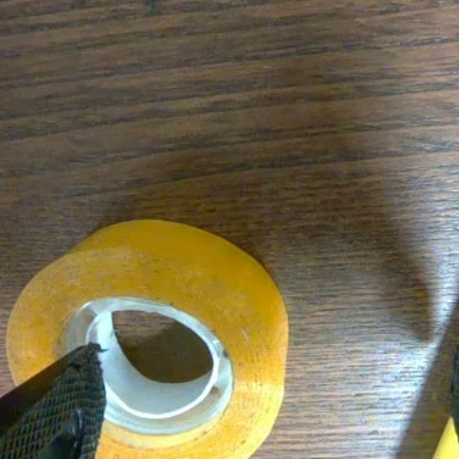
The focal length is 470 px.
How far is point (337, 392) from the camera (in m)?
0.11
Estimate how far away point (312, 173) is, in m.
0.10
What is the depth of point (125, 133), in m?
0.10
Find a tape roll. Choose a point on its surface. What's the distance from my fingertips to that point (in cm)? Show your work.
Where the fingertips would meet: at (279, 369), depth ≈ 9.5 cm
Tape roll: at (156, 266), depth ≈ 8.9 cm
Ahead = object depth - fingertip depth = 8.9 - 9.5 = -0.6 cm
Right of the fingertips ≈ -2.3 cm
Down from the fingertips ≈ -2.2 cm
Total distance = sqrt(ahead^2 + right^2 + down^2) = sqrt((-0.6)^2 + (-2.3)^2 + (-2.2)^2) = 3.2 cm
